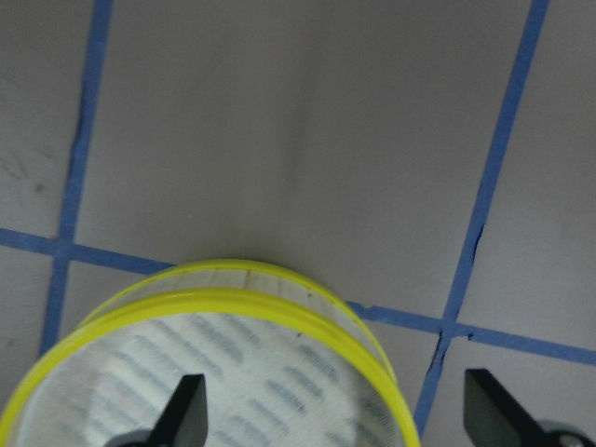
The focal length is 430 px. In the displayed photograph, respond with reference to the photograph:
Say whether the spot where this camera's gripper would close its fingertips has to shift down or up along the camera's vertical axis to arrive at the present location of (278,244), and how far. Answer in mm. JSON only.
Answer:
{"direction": "up", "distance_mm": 46}

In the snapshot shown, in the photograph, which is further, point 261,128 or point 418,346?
point 418,346

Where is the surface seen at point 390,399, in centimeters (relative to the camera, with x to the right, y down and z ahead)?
(4.6, 9.4, 22.6)

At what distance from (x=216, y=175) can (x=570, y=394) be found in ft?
0.873

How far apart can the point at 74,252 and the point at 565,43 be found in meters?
0.306

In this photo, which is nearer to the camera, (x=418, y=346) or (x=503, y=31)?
(x=503, y=31)

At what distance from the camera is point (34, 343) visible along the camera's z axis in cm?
25.6

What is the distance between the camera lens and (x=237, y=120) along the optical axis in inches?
9.50

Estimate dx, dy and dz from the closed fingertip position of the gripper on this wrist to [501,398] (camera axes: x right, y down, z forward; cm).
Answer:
(4.6, -0.9, -3.6)

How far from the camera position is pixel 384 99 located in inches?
9.58

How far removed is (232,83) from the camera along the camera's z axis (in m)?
0.238

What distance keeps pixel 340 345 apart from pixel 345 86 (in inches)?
5.51

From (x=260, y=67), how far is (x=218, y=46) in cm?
2.5

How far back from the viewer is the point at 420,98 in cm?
24.4

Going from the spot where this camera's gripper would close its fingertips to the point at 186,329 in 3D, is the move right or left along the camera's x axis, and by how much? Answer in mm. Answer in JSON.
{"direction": "left", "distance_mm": 75}

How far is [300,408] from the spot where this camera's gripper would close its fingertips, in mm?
102

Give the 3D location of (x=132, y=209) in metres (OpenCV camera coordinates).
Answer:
(-0.098, -0.006, 0.246)

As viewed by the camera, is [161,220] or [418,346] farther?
[418,346]

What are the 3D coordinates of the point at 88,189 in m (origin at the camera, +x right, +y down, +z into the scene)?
(-0.122, -0.018, 0.243)

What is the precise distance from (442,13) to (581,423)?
27.6 centimetres

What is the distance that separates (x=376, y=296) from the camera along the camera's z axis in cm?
26.2

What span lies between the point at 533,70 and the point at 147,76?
217 millimetres

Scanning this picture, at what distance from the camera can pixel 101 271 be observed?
25.1cm

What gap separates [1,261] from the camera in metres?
0.247

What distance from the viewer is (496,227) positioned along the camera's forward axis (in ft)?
0.850
